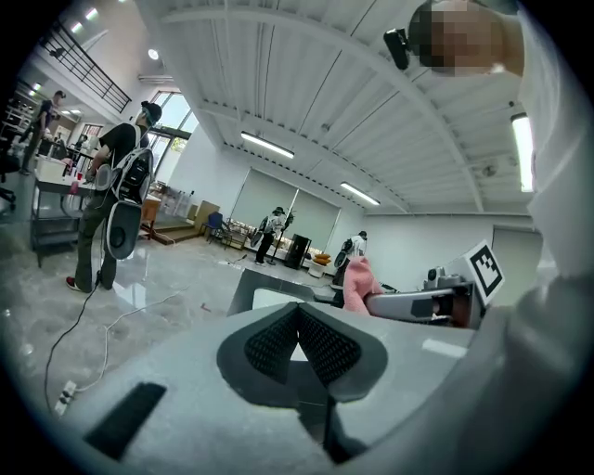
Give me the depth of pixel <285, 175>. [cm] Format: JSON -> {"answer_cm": 438.9}
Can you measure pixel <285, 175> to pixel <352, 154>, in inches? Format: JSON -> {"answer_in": 96.6}
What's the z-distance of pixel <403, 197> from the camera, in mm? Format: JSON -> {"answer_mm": 3028}
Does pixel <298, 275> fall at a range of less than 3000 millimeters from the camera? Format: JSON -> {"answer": false}
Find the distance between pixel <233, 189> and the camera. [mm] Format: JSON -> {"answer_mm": 4053}
